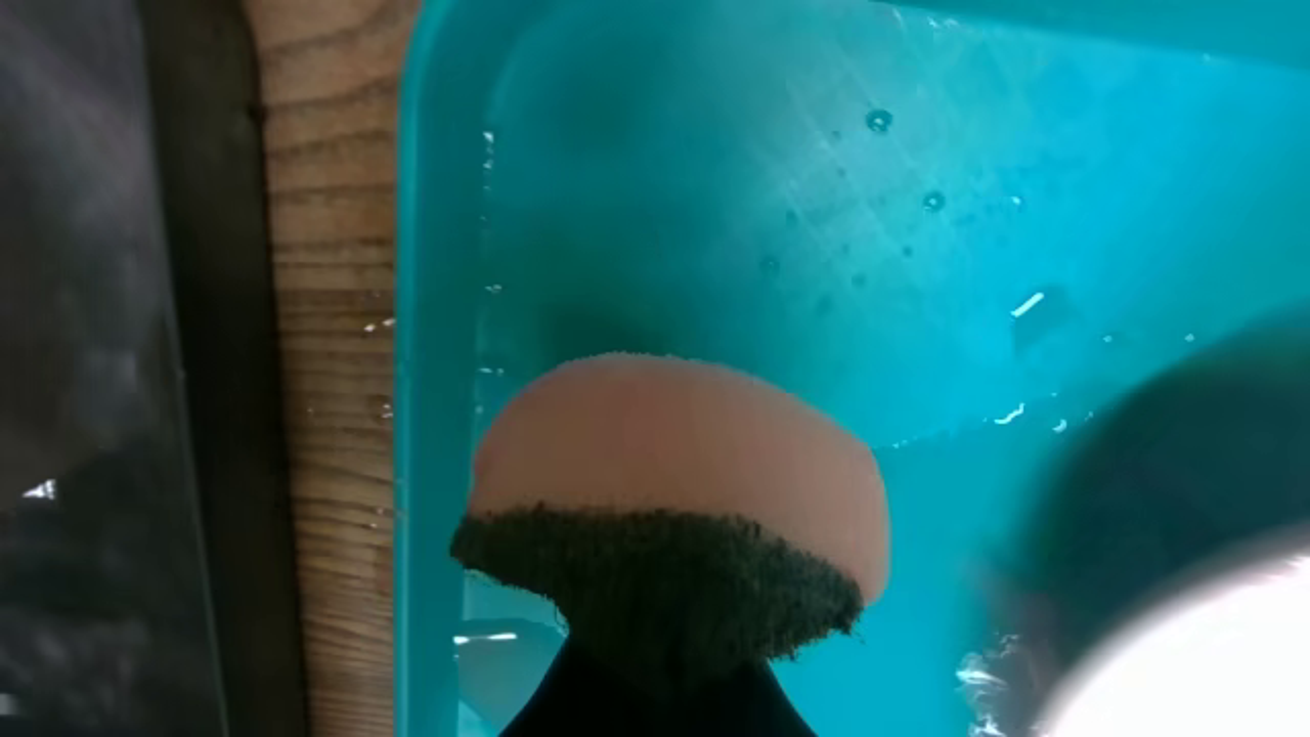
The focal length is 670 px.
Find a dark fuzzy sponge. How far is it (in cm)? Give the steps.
Position in the image: (688, 596)
Opposite edges: (651, 692), (659, 512)
Size in pixels = √((659 - 651)² + (692 - 512)²) = 180 px
True size ≈ 1.7 cm
Distance from the camera = focal length · true size / size in pixels = 670 · 1.7 / 180 = 6.3 cm
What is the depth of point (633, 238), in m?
0.152
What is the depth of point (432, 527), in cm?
17.1
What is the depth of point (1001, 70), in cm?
13.8
